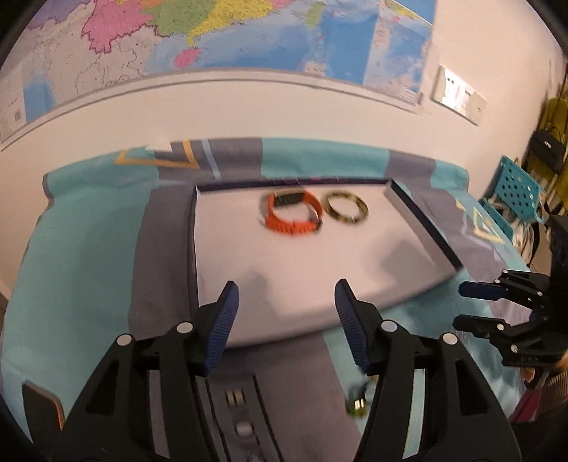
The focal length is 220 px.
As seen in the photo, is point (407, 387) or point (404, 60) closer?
point (407, 387)

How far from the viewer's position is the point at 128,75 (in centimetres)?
18.9

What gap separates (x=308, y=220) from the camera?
0.260 m

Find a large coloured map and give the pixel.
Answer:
(248, 32)

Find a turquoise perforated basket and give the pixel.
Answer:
[518,188]

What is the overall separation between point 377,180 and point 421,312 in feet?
0.669

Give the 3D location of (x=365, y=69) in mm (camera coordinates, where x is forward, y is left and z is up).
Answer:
(271, -131, 263)

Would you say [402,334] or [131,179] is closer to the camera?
[402,334]

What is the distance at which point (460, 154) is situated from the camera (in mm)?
446

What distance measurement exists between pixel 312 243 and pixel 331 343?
4.31 inches

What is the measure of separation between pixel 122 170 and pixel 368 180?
384mm

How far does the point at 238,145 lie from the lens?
1.012ft

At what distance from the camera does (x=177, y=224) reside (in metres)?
0.226

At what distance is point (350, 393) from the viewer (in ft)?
0.426

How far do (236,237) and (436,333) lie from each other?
23.9cm

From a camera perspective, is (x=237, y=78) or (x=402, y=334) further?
(x=237, y=78)

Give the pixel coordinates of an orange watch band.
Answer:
(292,216)

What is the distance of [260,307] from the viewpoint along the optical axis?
0.577 ft

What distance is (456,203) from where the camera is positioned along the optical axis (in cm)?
37.8

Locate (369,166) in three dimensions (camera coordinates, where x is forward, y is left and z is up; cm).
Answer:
(38.4, -15.8, 12.0)
